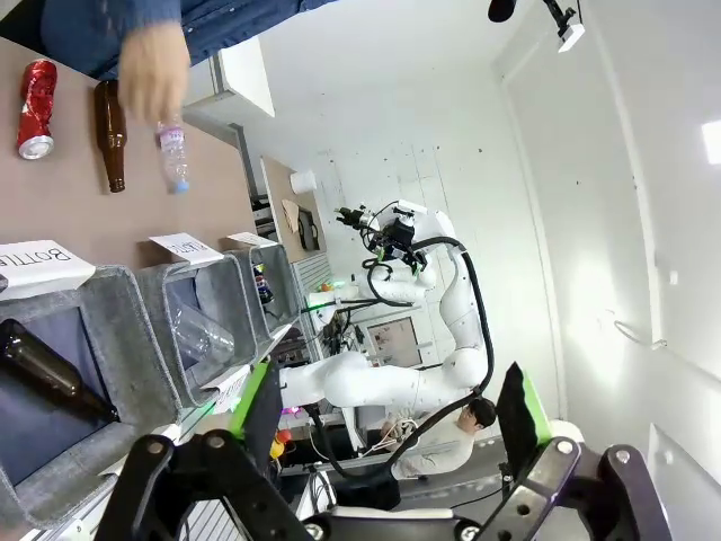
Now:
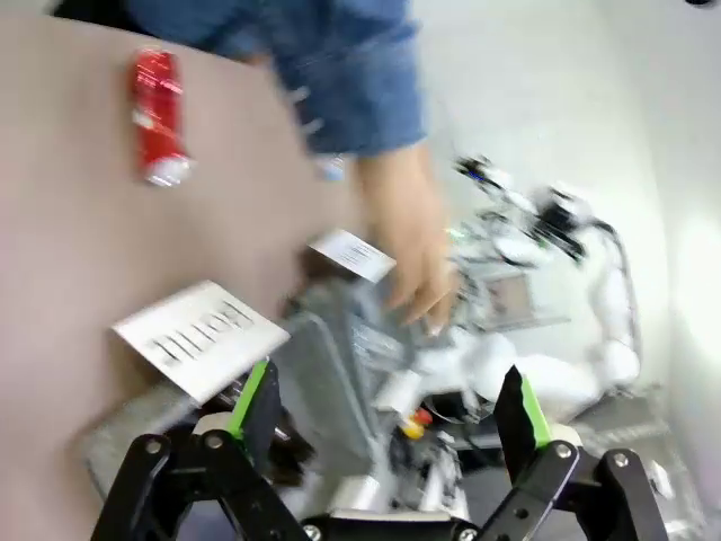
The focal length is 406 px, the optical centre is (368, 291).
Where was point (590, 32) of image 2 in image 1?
[480, 86]
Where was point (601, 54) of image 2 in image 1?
[488, 107]
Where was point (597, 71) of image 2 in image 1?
[484, 123]
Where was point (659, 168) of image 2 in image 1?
[544, 213]
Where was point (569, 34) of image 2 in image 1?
[458, 89]
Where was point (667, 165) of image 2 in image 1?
[551, 208]
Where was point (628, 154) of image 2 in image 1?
[512, 202]
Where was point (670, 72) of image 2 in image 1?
[554, 118]
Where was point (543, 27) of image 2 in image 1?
[433, 83]
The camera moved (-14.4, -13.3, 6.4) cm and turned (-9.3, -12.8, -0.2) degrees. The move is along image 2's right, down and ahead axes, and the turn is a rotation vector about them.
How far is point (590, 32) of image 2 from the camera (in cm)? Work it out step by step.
In image 1: (480, 86)
Lens distortion: too large to triangulate
Depth by eye: about 205.8 cm
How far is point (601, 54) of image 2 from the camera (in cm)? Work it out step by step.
In image 1: (488, 107)
Lens distortion: too large to triangulate
Depth by eye: about 210.4 cm
